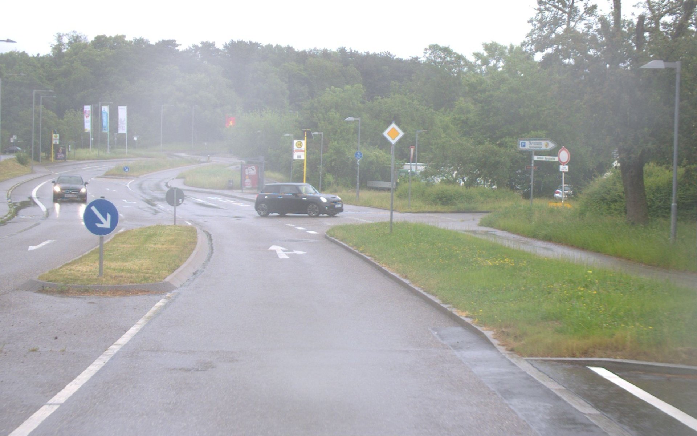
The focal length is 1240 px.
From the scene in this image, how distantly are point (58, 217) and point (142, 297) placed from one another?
1.98 m

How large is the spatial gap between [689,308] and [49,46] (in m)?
10.8

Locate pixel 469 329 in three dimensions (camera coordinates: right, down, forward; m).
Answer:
(1.41, 1.31, 14.21)

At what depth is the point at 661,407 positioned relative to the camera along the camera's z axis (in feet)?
30.1

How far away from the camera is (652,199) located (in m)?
30.7

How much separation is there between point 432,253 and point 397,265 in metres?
1.71

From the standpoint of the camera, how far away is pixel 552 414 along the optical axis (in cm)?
898

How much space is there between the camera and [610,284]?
55.3 feet

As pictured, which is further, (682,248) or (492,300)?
(682,248)

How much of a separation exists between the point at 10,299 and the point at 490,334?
314 inches

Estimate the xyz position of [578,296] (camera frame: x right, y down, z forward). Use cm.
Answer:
(286, 101, 1531)

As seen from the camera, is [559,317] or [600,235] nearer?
[559,317]

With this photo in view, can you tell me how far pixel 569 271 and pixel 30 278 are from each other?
956 cm

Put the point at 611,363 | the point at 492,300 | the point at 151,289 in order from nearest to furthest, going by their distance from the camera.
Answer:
the point at 611,363 → the point at 492,300 → the point at 151,289

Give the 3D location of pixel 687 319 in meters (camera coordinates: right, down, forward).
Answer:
(3.38, 1.04, 12.34)

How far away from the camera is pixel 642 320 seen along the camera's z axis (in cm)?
1260

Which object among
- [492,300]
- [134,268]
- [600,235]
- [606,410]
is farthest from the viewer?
[600,235]

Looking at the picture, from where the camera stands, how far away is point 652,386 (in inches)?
410

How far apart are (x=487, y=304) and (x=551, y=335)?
318 cm

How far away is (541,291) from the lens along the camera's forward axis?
1621 centimetres

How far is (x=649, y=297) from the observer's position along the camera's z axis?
588 inches

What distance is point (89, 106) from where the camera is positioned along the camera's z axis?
19499 millimetres

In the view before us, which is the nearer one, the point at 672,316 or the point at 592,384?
the point at 592,384
